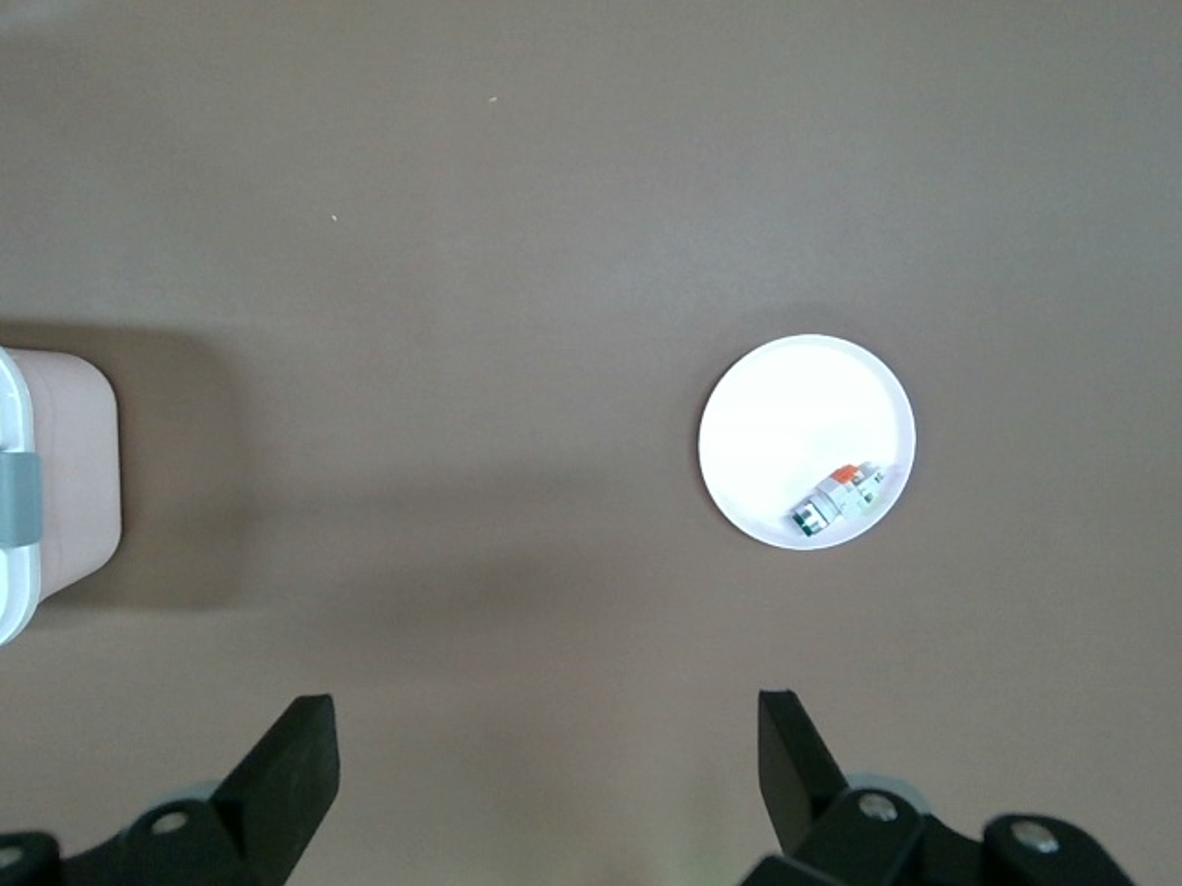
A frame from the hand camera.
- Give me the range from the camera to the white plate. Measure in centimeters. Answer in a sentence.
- From the lens, the white plate is about 61.9 cm away.
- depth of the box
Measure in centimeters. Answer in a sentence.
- Relative to the camera, the box sits at a depth of 51.0 cm.
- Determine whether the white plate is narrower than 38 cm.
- yes
